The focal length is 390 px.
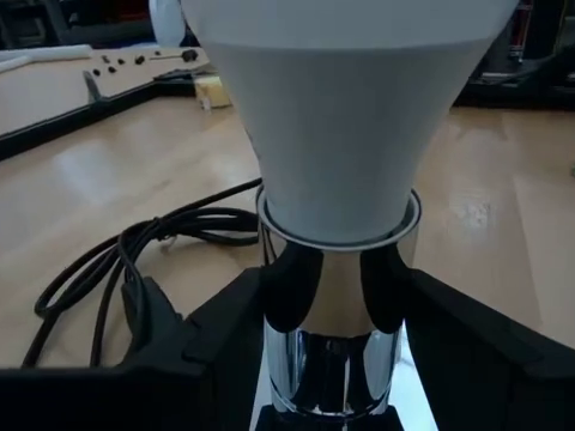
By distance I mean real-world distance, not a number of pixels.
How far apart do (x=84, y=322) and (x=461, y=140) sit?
0.33m

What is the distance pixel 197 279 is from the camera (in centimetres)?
20.9

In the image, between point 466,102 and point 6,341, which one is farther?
point 466,102

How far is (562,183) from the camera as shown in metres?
0.27

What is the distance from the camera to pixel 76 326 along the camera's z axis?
0.611 ft

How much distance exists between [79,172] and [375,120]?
0.36 meters

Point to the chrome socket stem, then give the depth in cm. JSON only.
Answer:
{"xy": [332, 341], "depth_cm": 9.4}

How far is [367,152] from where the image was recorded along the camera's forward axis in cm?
6.5

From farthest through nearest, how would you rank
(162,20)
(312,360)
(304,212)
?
(162,20) > (312,360) > (304,212)

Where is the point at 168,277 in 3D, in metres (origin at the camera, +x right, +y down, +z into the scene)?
(-0.065, 0.034, 0.214)

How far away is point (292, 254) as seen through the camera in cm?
8.4

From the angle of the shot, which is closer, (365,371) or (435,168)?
(365,371)

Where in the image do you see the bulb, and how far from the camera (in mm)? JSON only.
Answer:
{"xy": [338, 120], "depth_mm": 60}

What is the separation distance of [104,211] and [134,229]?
7.8 cm

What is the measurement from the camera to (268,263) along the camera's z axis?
0.301ft

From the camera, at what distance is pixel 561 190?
0.26 meters

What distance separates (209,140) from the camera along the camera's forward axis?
402 millimetres

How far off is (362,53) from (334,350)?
7.1 centimetres

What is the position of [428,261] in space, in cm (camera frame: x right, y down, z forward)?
(7.6, 2.5, 20.8)
